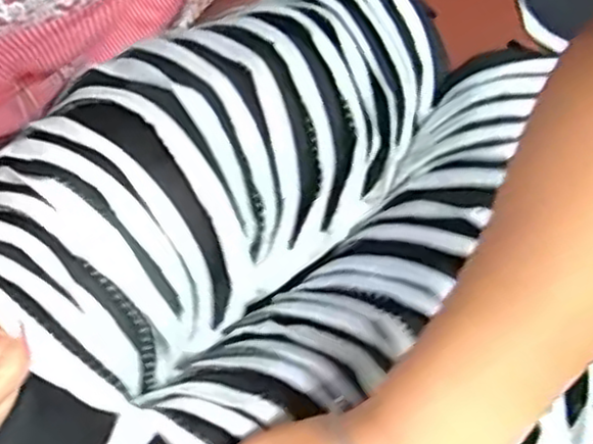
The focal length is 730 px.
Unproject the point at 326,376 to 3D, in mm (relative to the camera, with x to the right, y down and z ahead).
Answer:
(15, 83, 392)

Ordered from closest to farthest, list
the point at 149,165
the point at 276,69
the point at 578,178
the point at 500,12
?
the point at 578,178
the point at 149,165
the point at 276,69
the point at 500,12

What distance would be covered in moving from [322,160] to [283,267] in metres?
0.073

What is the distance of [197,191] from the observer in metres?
0.425

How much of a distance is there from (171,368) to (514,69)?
1.036 feet

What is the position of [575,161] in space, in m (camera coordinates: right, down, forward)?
(0.102, -0.022, 0.288)

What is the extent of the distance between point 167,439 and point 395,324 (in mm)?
141

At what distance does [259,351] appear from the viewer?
410 millimetres

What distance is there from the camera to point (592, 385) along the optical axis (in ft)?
1.457

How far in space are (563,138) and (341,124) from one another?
0.679ft

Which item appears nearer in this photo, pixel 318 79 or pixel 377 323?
pixel 377 323

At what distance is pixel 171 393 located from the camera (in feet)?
1.252

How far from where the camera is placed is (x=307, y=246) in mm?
484

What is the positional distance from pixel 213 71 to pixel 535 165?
21.9 centimetres

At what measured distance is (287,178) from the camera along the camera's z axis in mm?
458

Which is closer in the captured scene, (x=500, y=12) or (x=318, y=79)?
(x=318, y=79)

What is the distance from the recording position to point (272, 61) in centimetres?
46.3

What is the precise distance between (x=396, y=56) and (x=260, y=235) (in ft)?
0.585

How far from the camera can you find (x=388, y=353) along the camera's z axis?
40.7 cm

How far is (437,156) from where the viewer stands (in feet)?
1.650

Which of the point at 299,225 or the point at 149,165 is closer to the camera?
the point at 149,165

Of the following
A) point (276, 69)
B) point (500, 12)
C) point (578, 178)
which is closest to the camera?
point (578, 178)

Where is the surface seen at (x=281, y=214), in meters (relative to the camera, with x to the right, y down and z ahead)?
(-0.010, -0.004, 0.459)
